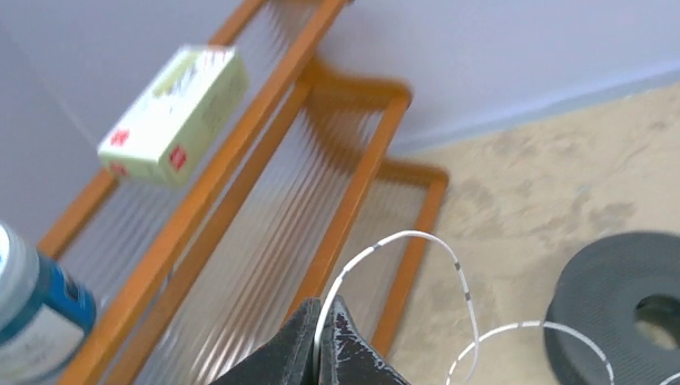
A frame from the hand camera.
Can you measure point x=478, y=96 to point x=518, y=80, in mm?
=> 60
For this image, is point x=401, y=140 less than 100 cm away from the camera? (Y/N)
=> Y
